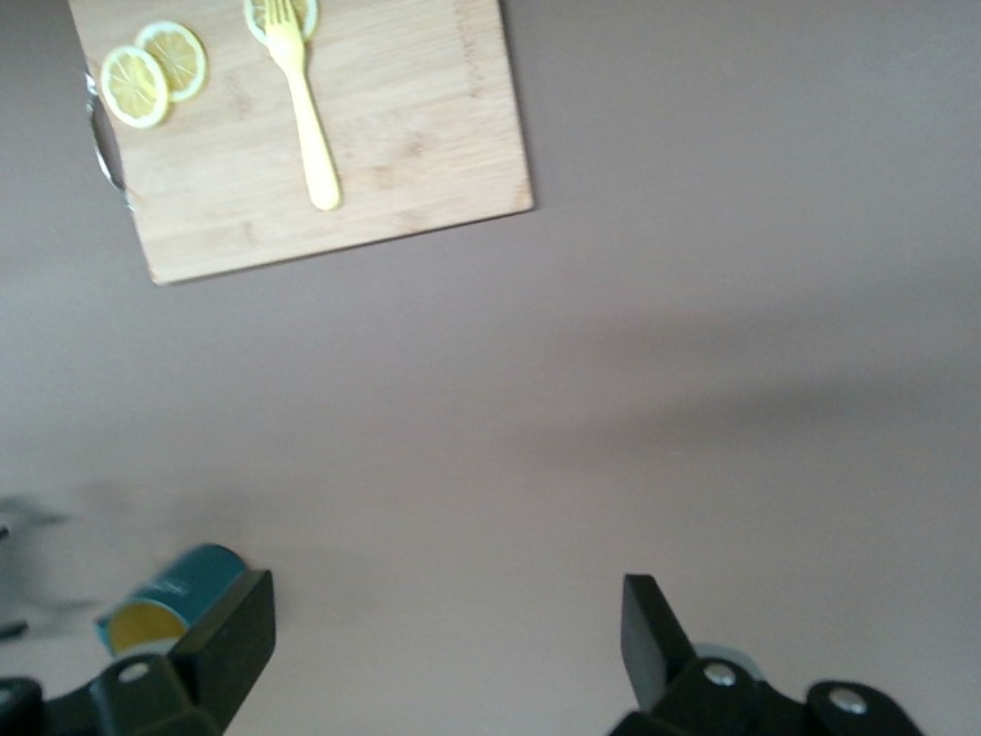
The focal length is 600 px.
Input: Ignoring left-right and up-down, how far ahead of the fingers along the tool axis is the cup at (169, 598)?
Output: 0.317 meters
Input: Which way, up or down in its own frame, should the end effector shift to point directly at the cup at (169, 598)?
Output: down
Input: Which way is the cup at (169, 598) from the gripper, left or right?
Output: left
